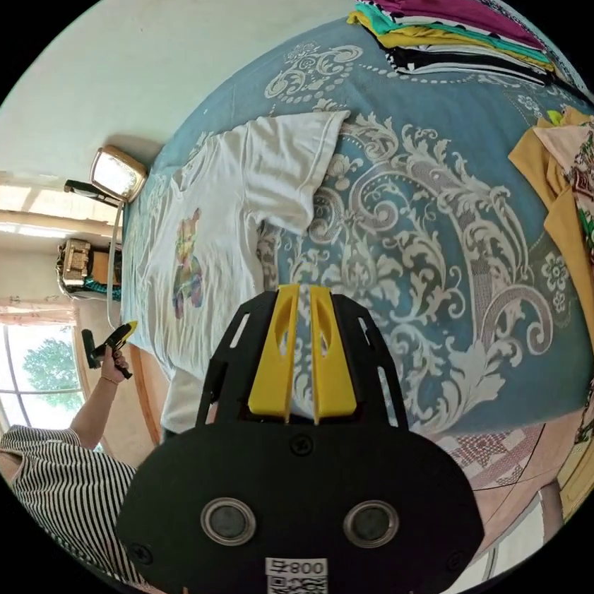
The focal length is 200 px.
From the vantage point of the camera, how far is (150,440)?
7.940 feet

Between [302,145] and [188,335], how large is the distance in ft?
1.488

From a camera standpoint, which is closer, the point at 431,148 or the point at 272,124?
the point at 431,148

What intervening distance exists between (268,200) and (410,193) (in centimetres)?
20.7

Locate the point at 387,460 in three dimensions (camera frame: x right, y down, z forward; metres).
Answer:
(0.024, 0.045, 0.040)

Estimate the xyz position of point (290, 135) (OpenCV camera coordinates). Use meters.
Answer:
(-0.013, -0.274, 0.272)

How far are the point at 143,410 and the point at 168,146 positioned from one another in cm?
390.2

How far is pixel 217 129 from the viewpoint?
1.395ft

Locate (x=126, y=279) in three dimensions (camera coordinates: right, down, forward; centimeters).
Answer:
(-106.0, -10.3, 95.3)

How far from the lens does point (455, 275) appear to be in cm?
16.0

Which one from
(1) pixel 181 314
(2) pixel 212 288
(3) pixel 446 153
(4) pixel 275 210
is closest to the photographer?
(3) pixel 446 153

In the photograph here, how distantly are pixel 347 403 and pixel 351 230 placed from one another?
0.202m

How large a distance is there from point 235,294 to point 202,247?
6.50 inches

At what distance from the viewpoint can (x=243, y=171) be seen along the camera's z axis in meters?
0.333

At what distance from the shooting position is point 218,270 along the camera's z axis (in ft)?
1.193

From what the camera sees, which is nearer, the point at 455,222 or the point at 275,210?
the point at 455,222

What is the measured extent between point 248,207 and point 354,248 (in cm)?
20.2

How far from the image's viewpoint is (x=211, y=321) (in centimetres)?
36.9

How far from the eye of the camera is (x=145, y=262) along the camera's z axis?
64.2 centimetres

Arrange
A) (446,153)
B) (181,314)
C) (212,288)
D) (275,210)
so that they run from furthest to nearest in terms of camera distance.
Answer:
(181,314), (212,288), (275,210), (446,153)

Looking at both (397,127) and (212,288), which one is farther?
(212,288)

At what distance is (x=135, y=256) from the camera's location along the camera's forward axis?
0.810 m

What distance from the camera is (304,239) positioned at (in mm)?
261
